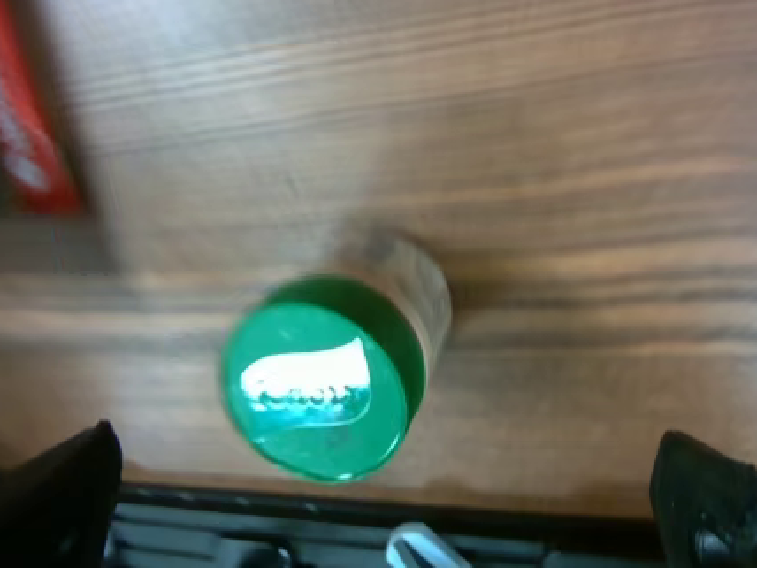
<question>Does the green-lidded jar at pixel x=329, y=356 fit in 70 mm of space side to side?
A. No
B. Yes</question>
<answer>B</answer>
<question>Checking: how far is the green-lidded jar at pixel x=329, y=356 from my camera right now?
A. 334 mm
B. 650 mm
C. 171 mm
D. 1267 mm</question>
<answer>C</answer>
